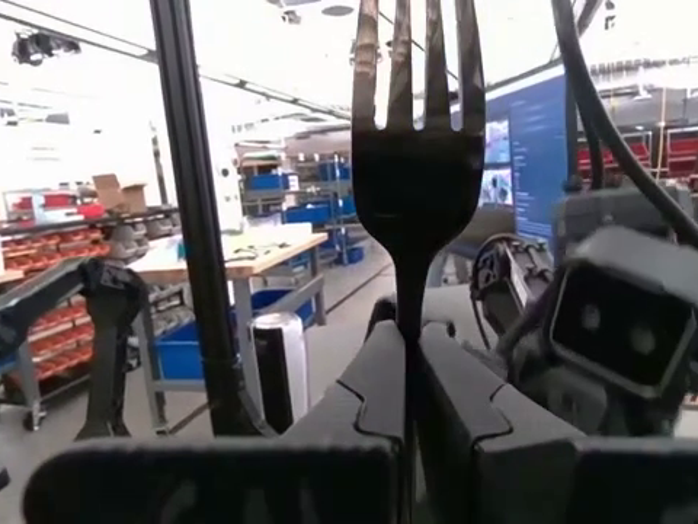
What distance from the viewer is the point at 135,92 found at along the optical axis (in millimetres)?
4133

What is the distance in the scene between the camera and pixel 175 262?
2270mm

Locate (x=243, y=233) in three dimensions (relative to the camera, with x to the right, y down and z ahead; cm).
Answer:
(-66.1, -17.8, 298.5)

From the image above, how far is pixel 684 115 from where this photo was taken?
4937 millimetres

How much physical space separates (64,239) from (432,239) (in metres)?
3.688

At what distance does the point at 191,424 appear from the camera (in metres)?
2.595

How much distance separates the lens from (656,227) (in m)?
0.212

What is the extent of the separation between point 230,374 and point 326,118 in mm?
5464

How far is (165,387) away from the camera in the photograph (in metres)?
2.350

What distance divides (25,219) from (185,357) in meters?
1.881

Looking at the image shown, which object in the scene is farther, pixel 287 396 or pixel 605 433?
pixel 287 396

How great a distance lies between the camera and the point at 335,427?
0.062 meters

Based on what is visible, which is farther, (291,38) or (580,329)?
(291,38)

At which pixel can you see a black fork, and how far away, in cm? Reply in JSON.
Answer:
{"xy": [416, 160], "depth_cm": 9.2}

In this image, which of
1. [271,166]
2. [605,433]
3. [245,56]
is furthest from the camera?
[271,166]

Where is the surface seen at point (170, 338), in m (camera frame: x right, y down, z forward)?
(-0.892, 0.383, 2.381)

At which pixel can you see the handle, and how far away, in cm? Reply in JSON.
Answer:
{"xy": [410, 297], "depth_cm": 9.9}

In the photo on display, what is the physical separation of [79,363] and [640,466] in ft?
12.765

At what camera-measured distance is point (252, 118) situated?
5.090 metres
